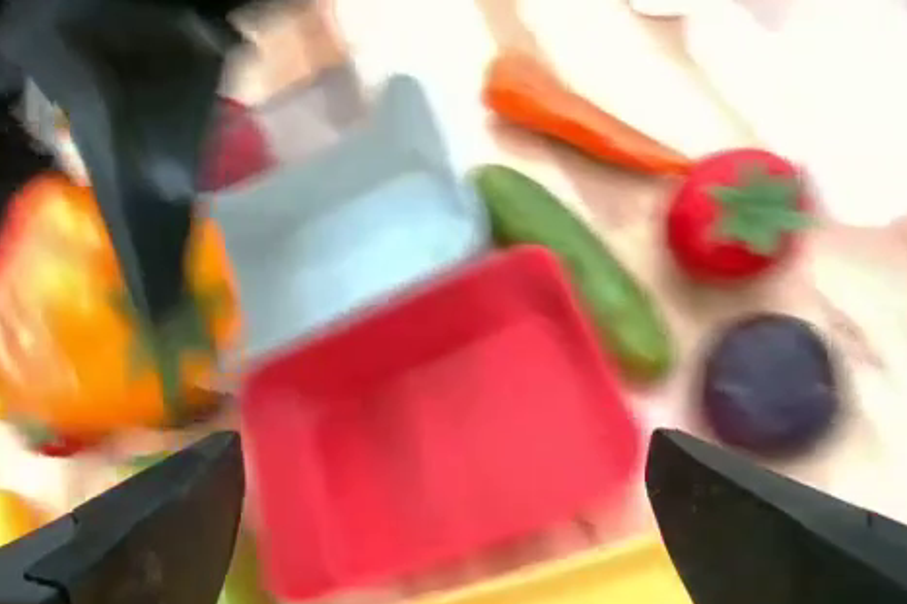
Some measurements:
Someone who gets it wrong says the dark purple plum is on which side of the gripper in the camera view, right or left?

Left.

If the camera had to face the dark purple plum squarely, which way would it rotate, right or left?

Right.

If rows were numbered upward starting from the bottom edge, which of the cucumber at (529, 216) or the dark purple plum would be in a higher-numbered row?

The cucumber.

